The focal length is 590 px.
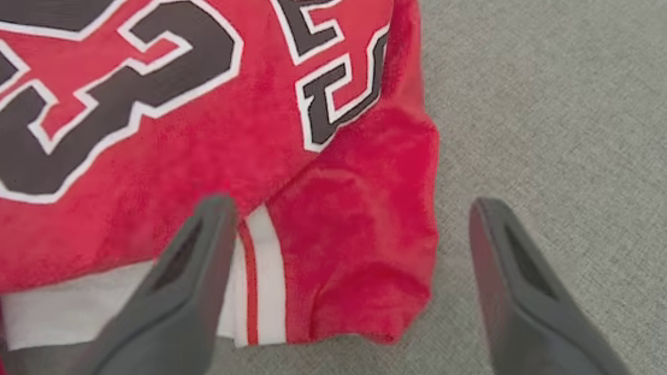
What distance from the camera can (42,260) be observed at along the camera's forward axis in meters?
0.146

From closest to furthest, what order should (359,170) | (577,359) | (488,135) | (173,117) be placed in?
(577,359) → (173,117) → (359,170) → (488,135)

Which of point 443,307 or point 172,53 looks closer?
point 172,53

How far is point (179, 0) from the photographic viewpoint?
184 millimetres

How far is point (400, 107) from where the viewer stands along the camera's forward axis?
0.210 m

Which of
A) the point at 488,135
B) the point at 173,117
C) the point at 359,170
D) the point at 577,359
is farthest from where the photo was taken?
the point at 488,135

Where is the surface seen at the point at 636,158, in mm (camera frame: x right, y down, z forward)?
(131, -13, 255)

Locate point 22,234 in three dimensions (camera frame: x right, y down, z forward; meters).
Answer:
(-0.075, 0.011, 0.147)

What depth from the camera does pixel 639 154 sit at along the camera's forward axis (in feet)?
0.843

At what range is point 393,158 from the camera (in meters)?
0.209

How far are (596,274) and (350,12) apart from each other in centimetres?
13.5

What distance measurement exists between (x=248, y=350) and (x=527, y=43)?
19.1 cm

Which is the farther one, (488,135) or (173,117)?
(488,135)

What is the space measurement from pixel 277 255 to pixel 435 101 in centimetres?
10.7

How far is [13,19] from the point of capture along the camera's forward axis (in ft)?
0.594

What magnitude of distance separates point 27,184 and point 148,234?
0.108 ft

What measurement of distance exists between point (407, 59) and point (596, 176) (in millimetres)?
100

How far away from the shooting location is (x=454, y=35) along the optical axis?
0.284 meters

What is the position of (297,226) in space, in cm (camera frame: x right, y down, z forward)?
(-1.2, 1.3, 20.1)

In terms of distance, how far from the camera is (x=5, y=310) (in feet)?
0.644

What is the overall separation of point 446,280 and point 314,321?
0.178 ft

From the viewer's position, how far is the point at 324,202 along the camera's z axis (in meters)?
0.201

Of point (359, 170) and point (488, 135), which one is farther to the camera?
point (488, 135)
